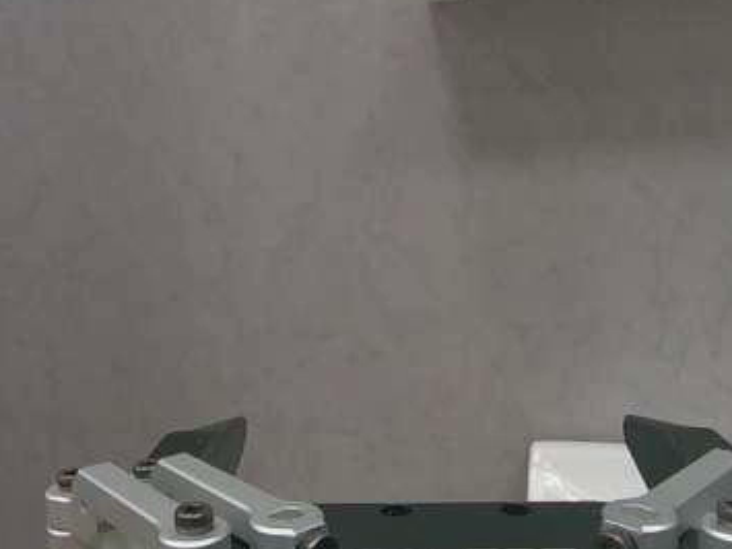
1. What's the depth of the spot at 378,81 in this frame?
About 0.665 metres
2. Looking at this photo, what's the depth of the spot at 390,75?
About 0.661 metres
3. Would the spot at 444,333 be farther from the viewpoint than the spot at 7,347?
No
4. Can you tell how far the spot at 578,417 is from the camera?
About 0.675 metres
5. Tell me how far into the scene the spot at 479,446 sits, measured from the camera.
About 0.704 metres
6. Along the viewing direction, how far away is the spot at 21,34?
About 0.744 metres
